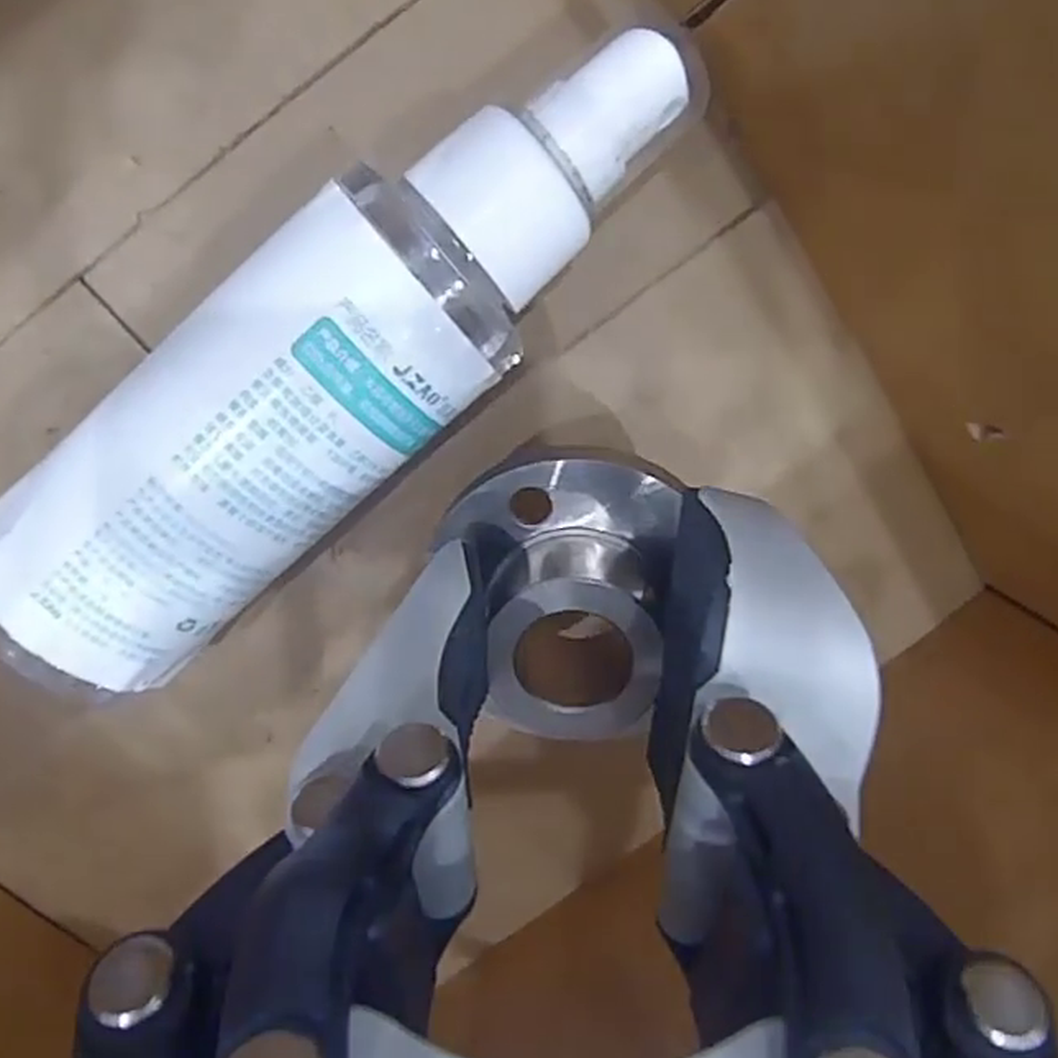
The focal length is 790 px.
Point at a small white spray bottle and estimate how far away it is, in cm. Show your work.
Position in the image: (363, 328)
Edges: (255, 253), (429, 443)
Apparent span = sqrt((429 - 255)^2 + (443 - 253)^2) = 258 px
True span: about 3.7 cm
Distance = focal length * true span / apparent span = 790 * 3.7 / 258 = 11.3 cm
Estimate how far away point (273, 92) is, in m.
0.128
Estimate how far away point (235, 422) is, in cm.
11.8
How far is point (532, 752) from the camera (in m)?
0.185
